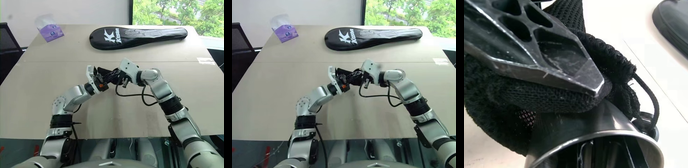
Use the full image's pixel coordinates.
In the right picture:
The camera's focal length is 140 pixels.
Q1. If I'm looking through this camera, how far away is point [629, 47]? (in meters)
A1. Approx. 0.25 m.

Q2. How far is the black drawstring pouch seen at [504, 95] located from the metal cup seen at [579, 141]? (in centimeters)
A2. Approx. 3 cm.

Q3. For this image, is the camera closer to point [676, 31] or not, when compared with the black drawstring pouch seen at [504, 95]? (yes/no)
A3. No.

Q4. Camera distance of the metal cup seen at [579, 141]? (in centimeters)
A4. Approx. 5 cm.

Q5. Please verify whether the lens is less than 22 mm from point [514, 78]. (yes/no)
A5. No.

